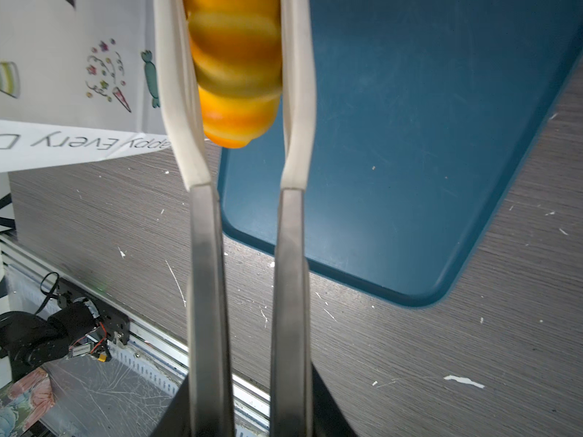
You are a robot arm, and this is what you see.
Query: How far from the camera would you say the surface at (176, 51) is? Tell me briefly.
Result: 7.1 centimetres.
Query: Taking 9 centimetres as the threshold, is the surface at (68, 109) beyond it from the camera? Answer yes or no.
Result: yes
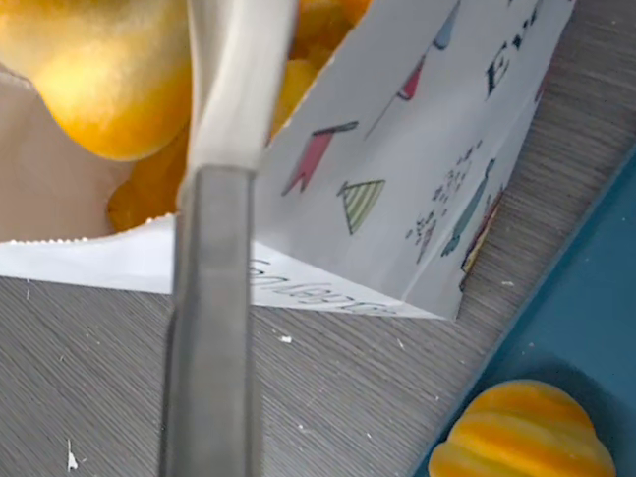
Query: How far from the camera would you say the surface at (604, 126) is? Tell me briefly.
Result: 37.6 centimetres.
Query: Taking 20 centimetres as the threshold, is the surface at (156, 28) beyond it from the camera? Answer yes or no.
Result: no
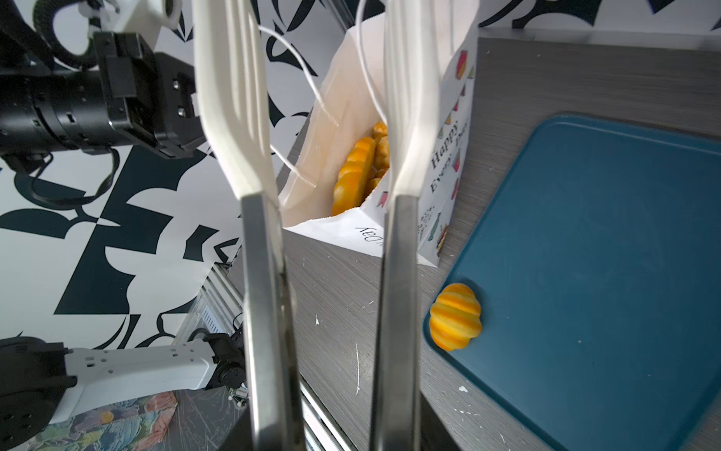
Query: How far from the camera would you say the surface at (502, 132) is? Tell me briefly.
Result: 45.2 centimetres.
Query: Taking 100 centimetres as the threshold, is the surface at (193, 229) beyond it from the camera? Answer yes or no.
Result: no
